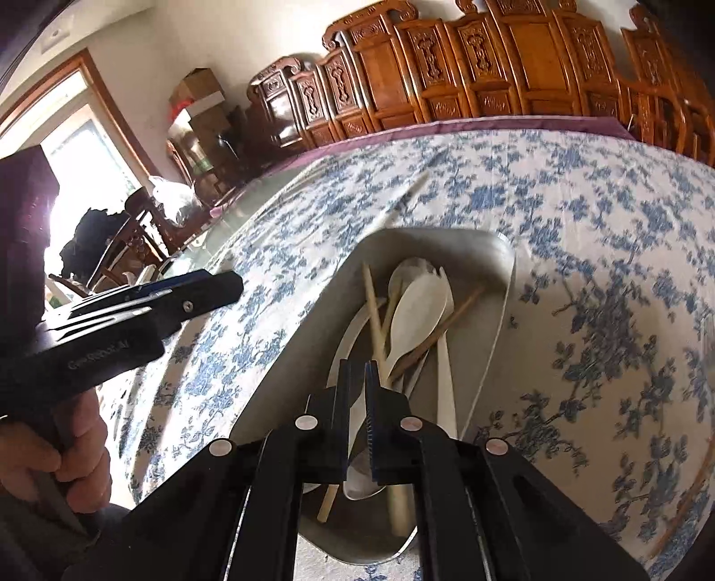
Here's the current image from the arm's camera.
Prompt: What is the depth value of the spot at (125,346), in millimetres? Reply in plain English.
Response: Seen from the camera, the spot at (125,346) lies at a depth of 70 mm.

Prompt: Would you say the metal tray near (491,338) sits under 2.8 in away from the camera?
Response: No.

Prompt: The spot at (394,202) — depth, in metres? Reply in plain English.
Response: Relative to the camera, the spot at (394,202) sits at a depth of 0.354 m.

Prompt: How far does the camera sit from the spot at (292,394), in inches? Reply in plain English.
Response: Relative to the camera, the spot at (292,394) sits at a depth of 7.0 in.

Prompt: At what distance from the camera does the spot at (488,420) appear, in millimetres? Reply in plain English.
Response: Looking through the camera, the spot at (488,420) is about 142 mm away.

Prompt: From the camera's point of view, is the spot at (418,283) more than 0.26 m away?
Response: No.

